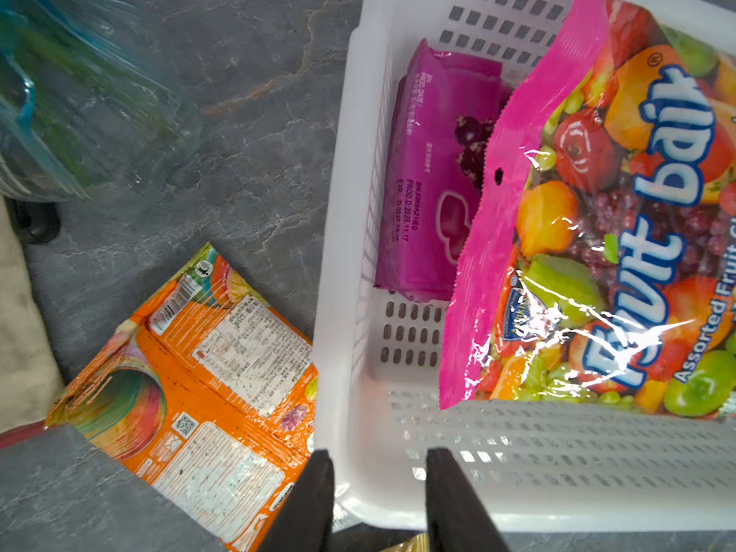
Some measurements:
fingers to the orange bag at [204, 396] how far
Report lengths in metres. 0.152 meters
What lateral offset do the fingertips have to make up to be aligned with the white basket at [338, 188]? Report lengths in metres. 0.016 meters to the left
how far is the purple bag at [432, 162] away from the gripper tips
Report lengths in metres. 0.148 meters
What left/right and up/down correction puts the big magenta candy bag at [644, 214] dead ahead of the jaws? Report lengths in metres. 0.128 meters to the right, 0.040 meters up
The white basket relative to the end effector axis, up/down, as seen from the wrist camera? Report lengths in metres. 0.054 meters up
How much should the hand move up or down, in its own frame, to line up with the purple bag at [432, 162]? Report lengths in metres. 0.056 meters up
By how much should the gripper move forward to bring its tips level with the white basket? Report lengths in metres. 0.085 meters
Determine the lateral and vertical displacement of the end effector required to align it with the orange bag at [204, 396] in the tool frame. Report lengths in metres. 0.104 meters to the left, 0.065 meters down
